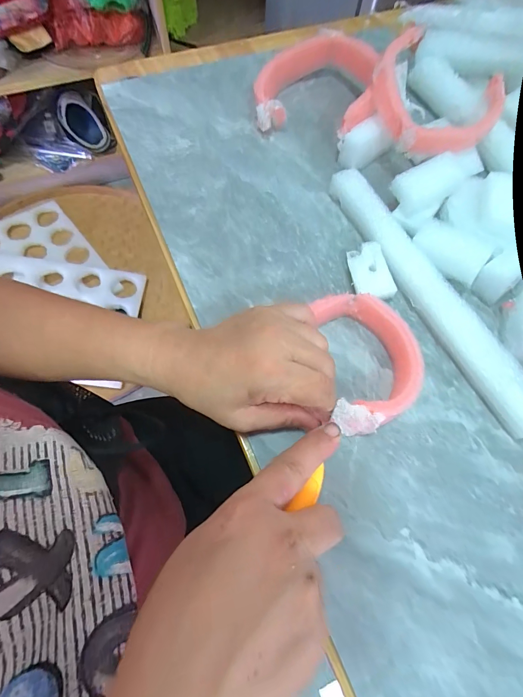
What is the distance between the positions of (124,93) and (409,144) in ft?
0.945

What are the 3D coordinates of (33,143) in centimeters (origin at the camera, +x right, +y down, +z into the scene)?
(-76.7, -69.1, 112.5)

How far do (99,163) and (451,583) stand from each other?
1392 millimetres

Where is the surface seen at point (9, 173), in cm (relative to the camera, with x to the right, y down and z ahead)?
(-84.5, -58.5, 112.0)

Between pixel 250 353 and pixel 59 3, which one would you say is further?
pixel 59 3

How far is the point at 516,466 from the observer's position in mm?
230

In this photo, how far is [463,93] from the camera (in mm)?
335

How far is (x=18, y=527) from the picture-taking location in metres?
0.187

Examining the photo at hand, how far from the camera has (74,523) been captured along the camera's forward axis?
209 millimetres

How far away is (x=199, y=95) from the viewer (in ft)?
1.131

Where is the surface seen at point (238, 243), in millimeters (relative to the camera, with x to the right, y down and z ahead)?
(-19, -88, 280)

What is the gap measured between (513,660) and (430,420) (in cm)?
13.9

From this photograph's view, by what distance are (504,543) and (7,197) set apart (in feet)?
5.028

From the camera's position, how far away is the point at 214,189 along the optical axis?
0.982ft

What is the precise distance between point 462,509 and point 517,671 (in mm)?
85

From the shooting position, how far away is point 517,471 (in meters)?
0.228

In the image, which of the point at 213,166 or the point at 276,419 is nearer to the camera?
the point at 276,419

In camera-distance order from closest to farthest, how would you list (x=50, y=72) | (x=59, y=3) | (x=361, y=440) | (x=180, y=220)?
(x=361, y=440)
(x=180, y=220)
(x=59, y=3)
(x=50, y=72)

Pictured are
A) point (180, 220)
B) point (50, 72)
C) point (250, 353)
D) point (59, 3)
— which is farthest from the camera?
point (50, 72)

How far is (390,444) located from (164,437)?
241mm

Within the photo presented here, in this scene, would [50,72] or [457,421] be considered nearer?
[457,421]

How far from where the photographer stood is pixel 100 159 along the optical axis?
1.130 metres

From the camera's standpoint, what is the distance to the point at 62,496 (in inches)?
8.39
